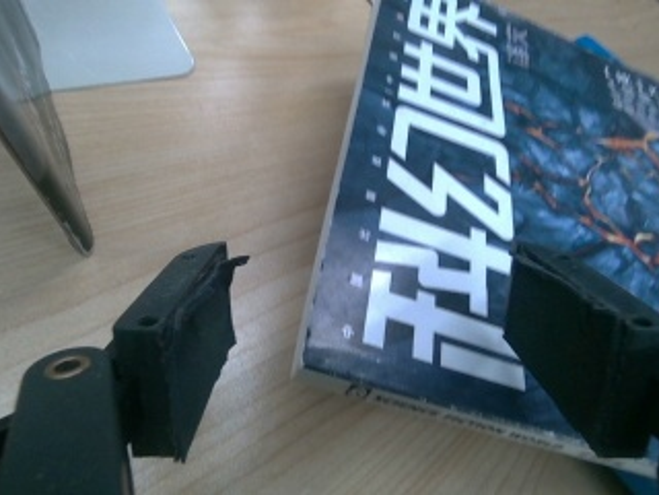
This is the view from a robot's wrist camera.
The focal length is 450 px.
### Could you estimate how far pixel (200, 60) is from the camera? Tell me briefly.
I'd say 20.6 centimeters.

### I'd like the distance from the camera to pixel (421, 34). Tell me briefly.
17.4 centimeters or so.

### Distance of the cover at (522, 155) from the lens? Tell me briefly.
Close to 15.2 centimeters.

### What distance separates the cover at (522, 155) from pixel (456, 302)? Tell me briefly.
I'd say 6.9 centimeters.

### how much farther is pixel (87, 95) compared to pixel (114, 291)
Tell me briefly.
Pixel (87, 95) is 3.6 centimeters farther back.

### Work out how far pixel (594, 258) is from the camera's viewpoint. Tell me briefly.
I'd say 13.4 centimeters.

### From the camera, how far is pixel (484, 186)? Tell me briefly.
Looks like 13.8 centimeters.

